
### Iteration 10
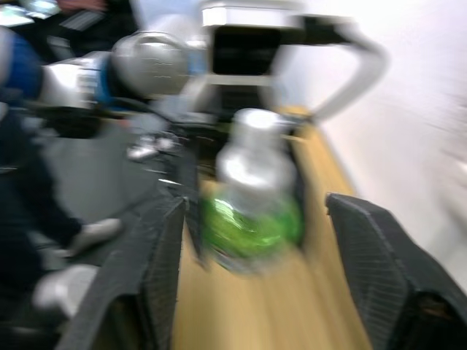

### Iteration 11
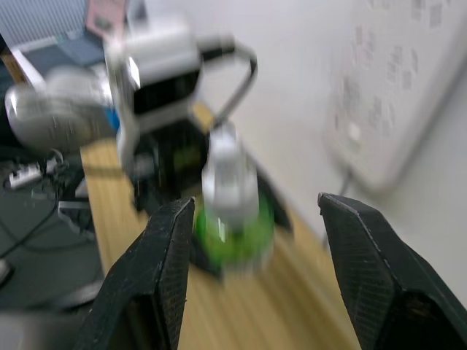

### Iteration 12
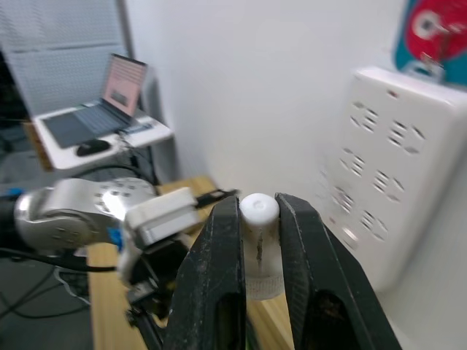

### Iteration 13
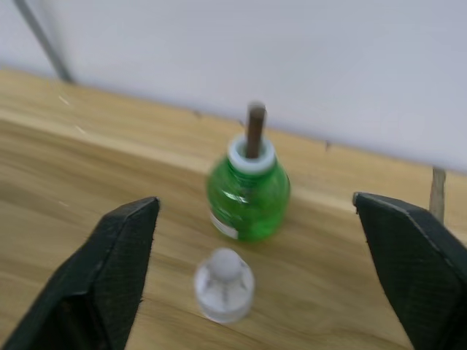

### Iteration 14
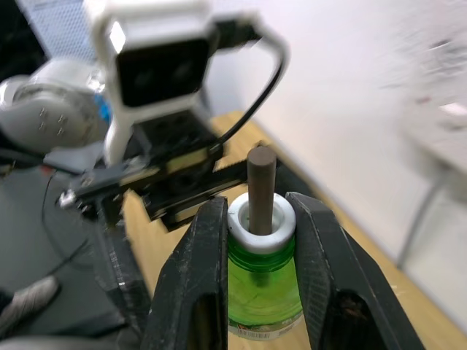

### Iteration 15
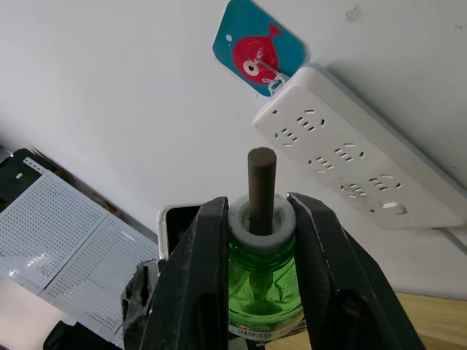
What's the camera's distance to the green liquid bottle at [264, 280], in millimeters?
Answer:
88 mm
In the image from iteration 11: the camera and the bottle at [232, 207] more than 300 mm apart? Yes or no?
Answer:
No
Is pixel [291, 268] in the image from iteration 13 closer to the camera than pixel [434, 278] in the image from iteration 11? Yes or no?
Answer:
No
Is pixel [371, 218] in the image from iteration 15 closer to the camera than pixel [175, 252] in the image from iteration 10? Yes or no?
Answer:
No
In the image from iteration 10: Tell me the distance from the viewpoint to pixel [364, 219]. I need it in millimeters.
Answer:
76 mm
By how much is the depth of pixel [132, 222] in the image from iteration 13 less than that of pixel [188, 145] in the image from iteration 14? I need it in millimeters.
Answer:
67 mm
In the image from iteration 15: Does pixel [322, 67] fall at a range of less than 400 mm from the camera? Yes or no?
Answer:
Yes
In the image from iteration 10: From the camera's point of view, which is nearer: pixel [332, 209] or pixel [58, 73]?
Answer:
Pixel [332, 209]
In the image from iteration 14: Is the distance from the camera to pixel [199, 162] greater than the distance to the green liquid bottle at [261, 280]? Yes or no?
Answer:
Yes
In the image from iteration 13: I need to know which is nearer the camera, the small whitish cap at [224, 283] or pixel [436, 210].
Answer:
The small whitish cap at [224, 283]
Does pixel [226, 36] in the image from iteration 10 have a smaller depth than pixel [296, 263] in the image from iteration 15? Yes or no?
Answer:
No
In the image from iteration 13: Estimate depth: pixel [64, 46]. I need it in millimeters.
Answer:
251 mm
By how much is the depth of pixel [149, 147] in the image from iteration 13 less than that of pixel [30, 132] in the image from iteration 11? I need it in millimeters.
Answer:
43 mm
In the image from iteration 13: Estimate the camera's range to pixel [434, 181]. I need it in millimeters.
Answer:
201 mm
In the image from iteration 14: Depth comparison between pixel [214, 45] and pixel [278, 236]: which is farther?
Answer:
Pixel [214, 45]
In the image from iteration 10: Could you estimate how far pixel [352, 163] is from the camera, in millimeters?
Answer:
520 mm
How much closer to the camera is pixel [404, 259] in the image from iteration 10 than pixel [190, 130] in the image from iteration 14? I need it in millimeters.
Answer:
84 mm
